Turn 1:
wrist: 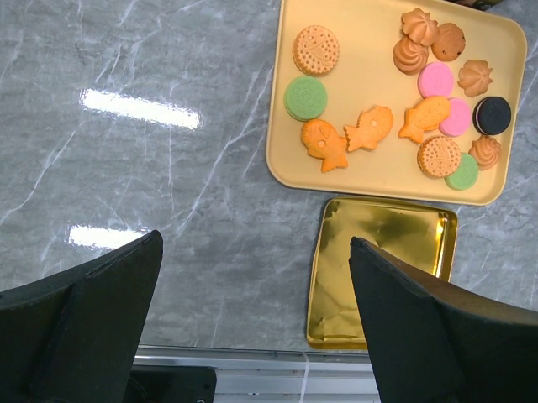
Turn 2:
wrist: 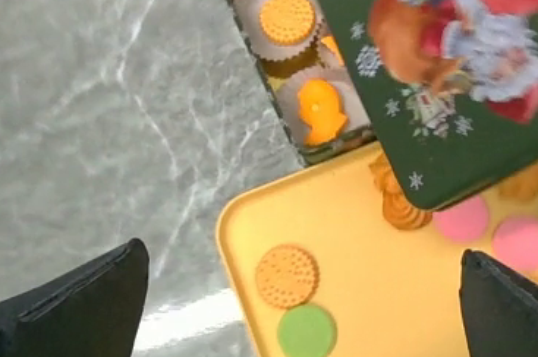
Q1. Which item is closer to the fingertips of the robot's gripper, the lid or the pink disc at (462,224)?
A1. the lid

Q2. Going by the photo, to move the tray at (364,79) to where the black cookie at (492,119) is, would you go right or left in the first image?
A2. right

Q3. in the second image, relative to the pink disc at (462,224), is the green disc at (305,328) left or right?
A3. left

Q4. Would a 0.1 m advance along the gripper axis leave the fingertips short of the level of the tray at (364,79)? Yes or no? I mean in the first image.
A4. yes

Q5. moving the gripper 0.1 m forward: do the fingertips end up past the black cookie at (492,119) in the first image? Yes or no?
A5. no

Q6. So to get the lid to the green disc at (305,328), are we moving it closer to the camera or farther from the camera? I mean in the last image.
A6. farther

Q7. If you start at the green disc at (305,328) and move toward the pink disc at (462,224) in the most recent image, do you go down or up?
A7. up

